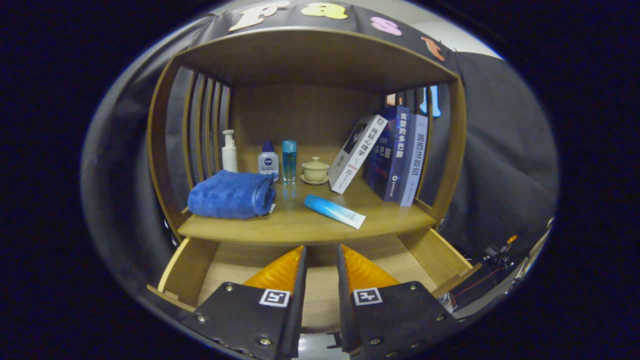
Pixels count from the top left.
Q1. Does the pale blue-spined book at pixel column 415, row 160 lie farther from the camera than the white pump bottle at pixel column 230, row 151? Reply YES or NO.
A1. NO

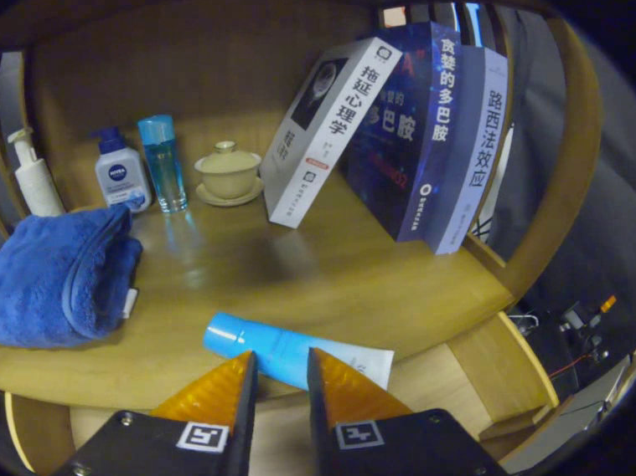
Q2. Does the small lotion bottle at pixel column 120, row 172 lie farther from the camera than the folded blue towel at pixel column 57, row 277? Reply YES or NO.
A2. YES

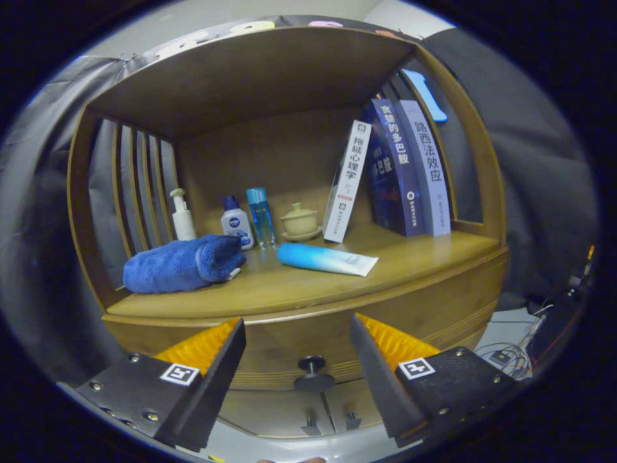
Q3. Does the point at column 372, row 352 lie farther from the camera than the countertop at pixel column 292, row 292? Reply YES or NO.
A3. NO

